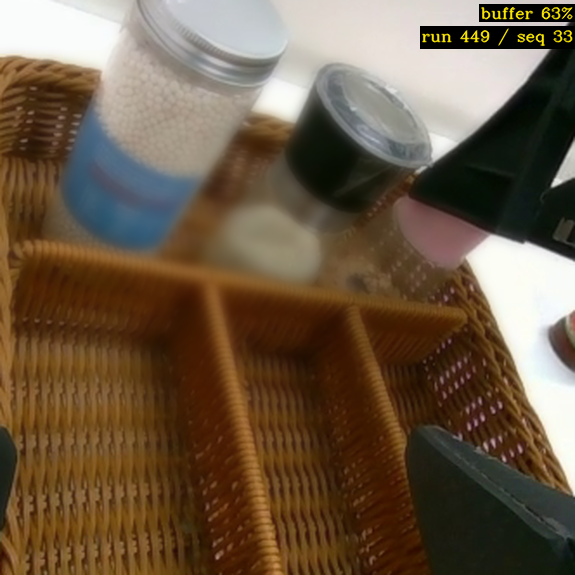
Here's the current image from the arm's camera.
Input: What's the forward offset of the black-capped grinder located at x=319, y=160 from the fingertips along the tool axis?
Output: approximately 177 millimetres
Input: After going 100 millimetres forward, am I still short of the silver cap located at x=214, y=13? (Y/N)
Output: Y
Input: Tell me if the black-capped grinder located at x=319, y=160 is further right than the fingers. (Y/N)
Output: Y
